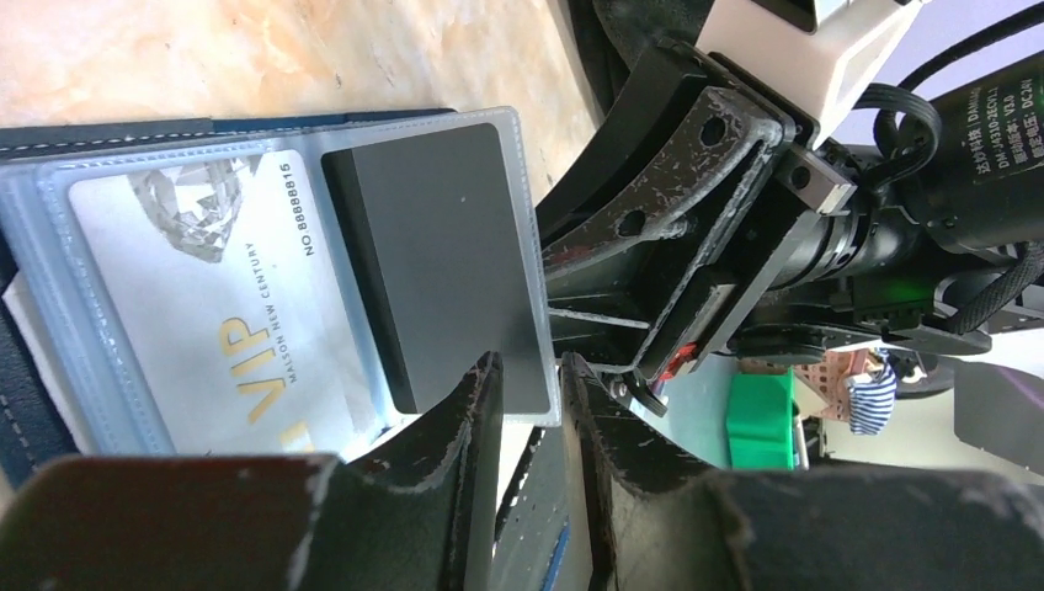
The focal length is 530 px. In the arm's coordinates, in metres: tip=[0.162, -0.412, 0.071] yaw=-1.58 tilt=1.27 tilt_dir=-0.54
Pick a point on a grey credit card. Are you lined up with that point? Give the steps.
Grey credit card: pixel (432, 230)
Spot straight below the gripper: (507, 364)
Offset right in the image ≈ -0.021 m
Offset up in the image ≈ 0.036 m
Image right, in the arm's axes = (cos(yaw), sin(yaw)) = (cos(-1.58), sin(-1.58)) = (-0.009, -1.000)
Image up, in the arm's axes = (-sin(yaw), cos(yaw)) = (1.000, -0.009)
Move = offset right × image right + offset up × image up = -0.021 × (-0.009, -1.000) + 0.036 × (1.000, -0.009) = (0.036, 0.021) m
Goal = tip + move = (0.162, -0.412) + (0.036, 0.021) = (0.198, -0.391) m
Length of the move = √(0.036² + 0.021²) = 0.042 m
Lined up (within 0.02 m)? 0.042 ≥ 0.02, so no
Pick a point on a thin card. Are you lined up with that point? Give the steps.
Thin card: pixel (204, 230)
Spot straight below the gripper: (507, 364)
Offset right in the image ≈ -0.066 m
Offset up in the image ≈ 0.031 m
Image right, in the arm's axes = (cos(yaw), sin(yaw)) = (cos(-1.58), sin(-1.58)) = (-0.009, -1.000)
Image up, in the arm's axes = (-sin(yaw), cos(yaw)) = (1.000, -0.009)
Move = offset right × image right + offset up × image up = -0.066 × (-0.009, -1.000) + 0.031 × (1.000, -0.009) = (0.032, 0.066) m
Goal = tip + move = (0.162, -0.412) + (0.032, 0.066) = (0.194, -0.346) m
Length of the move = √(0.032² + 0.066²) = 0.073 m
Lined up (within 0.02 m)? 0.073 ≥ 0.02, so no
